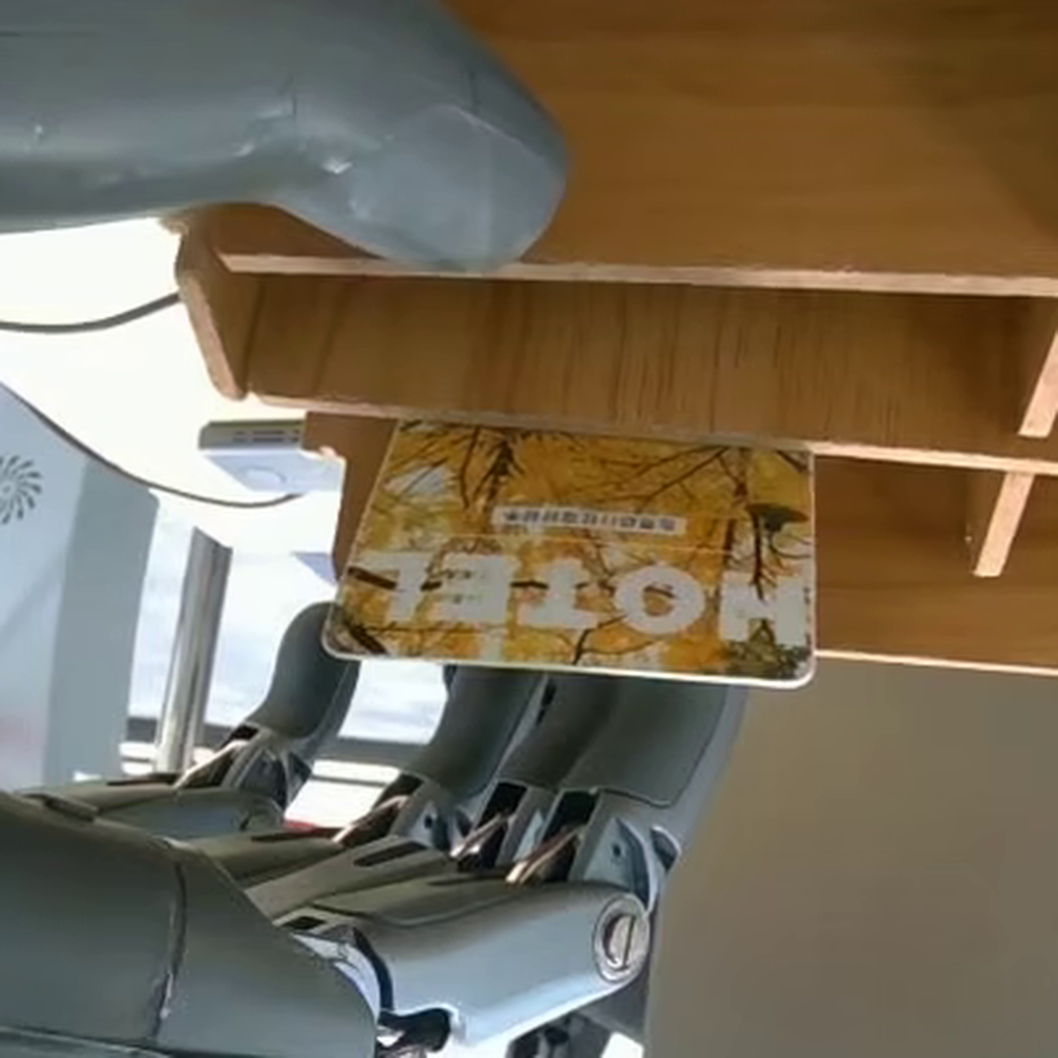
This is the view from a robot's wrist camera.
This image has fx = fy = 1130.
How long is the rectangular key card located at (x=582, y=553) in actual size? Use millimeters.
57 millimeters
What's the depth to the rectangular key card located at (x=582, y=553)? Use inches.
5.5 inches
